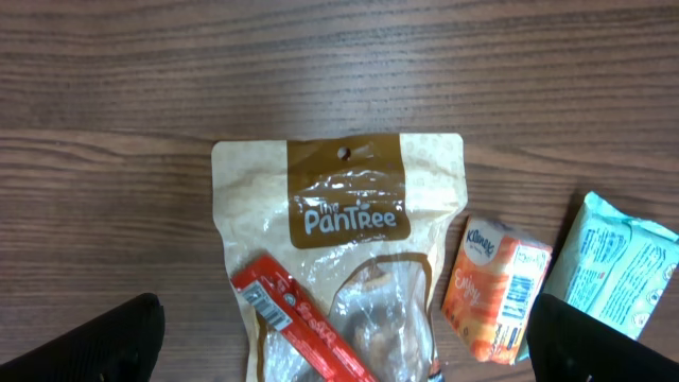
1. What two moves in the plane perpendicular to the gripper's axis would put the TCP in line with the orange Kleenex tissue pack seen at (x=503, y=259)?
9.0 cm right, 4.5 cm down
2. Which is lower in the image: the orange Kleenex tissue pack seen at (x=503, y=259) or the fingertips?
the fingertips
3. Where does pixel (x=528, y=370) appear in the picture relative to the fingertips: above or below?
below
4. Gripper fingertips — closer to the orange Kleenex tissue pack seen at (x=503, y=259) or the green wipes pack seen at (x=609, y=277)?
the orange Kleenex tissue pack
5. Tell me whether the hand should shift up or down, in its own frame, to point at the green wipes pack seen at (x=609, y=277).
down
